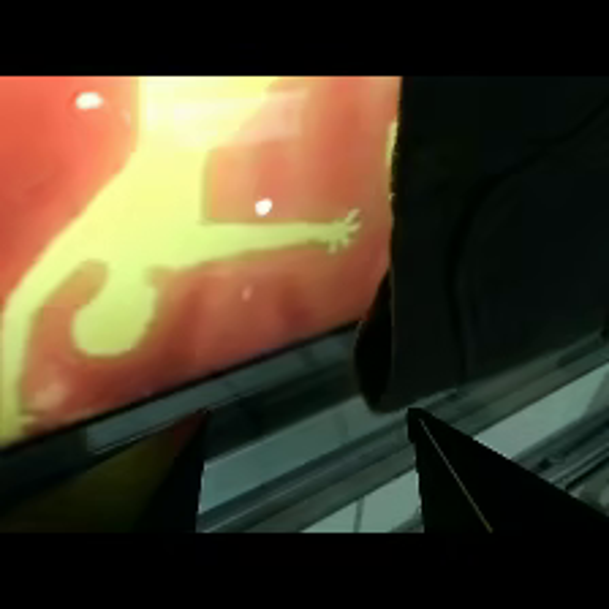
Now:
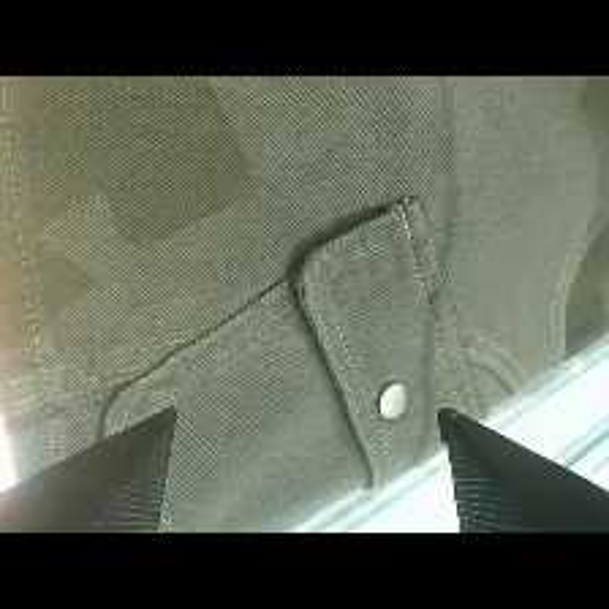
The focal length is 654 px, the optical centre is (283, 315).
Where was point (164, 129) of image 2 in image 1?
out of view
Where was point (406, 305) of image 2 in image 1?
out of view
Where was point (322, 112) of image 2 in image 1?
out of view
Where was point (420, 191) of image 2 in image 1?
out of view
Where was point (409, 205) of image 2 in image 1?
out of view
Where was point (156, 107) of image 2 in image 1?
out of view
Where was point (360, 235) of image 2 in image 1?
out of view
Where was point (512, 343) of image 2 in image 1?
out of view
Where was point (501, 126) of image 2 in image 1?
out of view
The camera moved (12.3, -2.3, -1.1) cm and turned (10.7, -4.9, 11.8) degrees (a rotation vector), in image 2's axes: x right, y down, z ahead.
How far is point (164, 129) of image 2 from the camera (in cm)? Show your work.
Match in image 1: out of view, so can't triangulate
Estimated depth ≈ 21.5 cm
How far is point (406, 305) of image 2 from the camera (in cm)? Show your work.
Match in image 1: out of view, so can't triangulate
Estimated depth ≈ 30.2 cm
